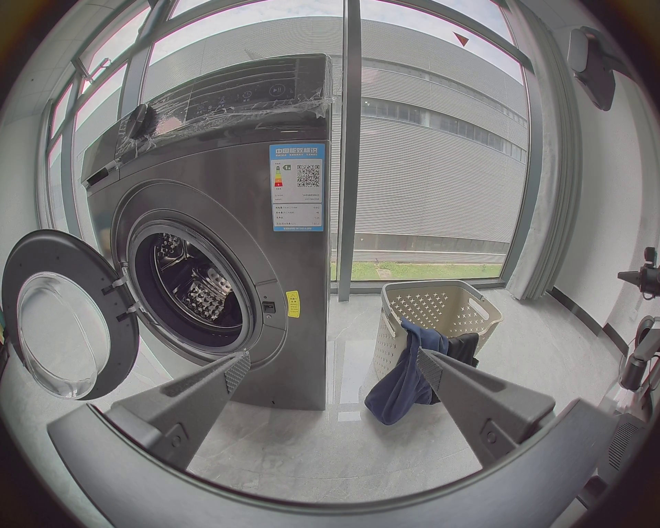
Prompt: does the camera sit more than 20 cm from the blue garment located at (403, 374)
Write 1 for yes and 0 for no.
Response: 1

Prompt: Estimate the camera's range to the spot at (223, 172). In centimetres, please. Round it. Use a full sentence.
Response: The distance between the lens and the spot at (223, 172) is 19 cm.

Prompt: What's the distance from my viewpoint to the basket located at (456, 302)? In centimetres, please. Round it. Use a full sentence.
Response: Looking through the camera, the basket located at (456, 302) is about 62 cm away.

